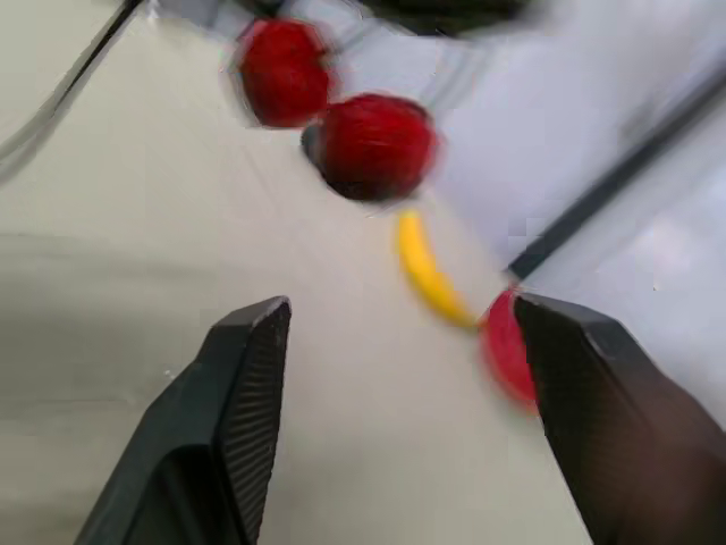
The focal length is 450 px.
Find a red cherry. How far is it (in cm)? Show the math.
Position in the image: (379, 136)
Endpoints: (378, 94), (378, 200)
Apparent size = 200 - 94 = 106 px
Real size: about 2.3 cm
Distance from the camera = focal length * real size / apparent size = 450 * 2.3 / 106 = 9.8 cm
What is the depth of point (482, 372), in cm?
44.8
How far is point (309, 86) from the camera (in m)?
0.107
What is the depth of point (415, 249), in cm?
51.6
